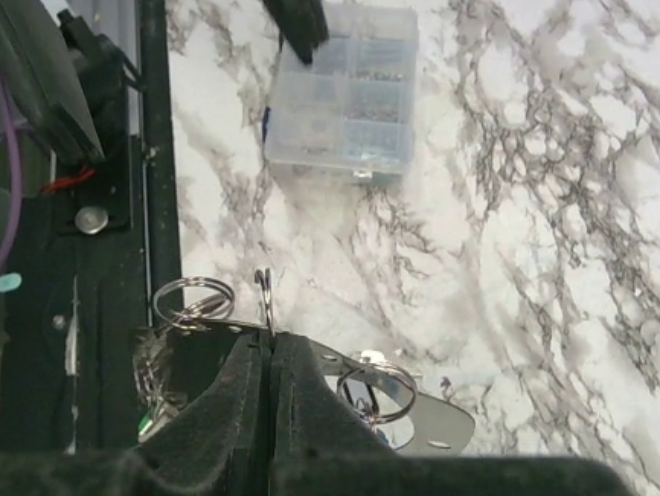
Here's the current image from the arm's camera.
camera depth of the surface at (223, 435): 8.2 cm
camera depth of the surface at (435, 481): 3.2 cm
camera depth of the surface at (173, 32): 67.3 cm
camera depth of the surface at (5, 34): 10.7 cm
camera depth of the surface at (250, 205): 56.9 cm
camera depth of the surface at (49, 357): 49.0 cm
